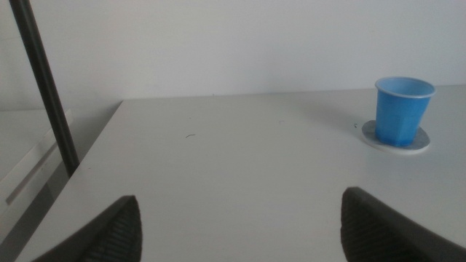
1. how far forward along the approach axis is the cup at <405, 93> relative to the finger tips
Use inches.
Around 13.3 inches
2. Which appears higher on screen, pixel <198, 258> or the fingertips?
The fingertips
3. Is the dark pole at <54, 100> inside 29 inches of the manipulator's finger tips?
Yes
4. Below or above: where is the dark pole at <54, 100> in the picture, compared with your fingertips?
Above
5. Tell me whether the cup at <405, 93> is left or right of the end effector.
Right
